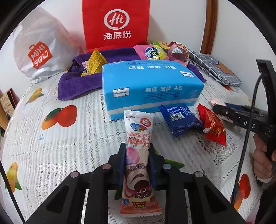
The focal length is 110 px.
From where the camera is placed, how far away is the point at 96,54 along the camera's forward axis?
19.8cm

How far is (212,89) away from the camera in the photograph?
23.6 centimetres

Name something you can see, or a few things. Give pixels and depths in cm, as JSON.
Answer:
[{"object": "worktop", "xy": [69, 146], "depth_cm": 12.3}, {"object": "blue tissue pack", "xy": [151, 86], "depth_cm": 12.2}, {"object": "long strawberry roll packet", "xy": [138, 152], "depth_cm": 9.9}]

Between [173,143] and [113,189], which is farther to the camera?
[173,143]

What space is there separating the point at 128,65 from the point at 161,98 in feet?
0.226

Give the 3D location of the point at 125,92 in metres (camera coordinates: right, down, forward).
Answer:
(-0.013, -0.031, 0.118)

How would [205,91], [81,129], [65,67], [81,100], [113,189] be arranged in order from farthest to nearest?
1. [65,67]
2. [205,91]
3. [81,100]
4. [81,129]
5. [113,189]

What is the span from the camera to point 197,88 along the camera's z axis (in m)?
0.143

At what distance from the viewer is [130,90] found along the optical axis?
0.387ft

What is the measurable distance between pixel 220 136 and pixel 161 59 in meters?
0.214

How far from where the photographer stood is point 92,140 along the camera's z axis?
0.435 feet

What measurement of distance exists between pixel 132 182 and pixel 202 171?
0.091 meters

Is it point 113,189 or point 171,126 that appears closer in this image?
point 113,189

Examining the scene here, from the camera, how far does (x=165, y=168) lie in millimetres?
75

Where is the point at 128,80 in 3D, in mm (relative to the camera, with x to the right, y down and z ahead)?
(-10, -48, 122)

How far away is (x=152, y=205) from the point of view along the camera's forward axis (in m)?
0.072

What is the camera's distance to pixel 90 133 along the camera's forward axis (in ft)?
0.456
